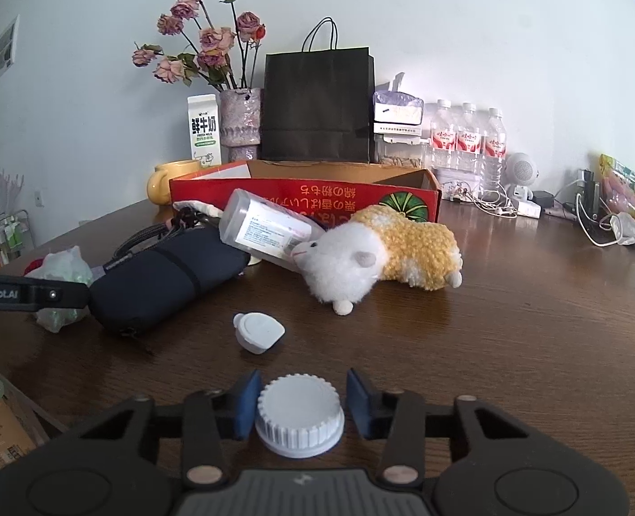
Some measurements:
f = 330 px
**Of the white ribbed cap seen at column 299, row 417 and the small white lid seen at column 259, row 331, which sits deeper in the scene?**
The small white lid.

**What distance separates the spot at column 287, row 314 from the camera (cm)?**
23.8 centimeters.

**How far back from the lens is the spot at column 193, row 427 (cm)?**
6.7 centimeters.

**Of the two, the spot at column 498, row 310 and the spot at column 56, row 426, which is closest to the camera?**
The spot at column 56, row 426.

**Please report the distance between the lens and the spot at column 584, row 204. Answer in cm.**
62.5 centimeters.

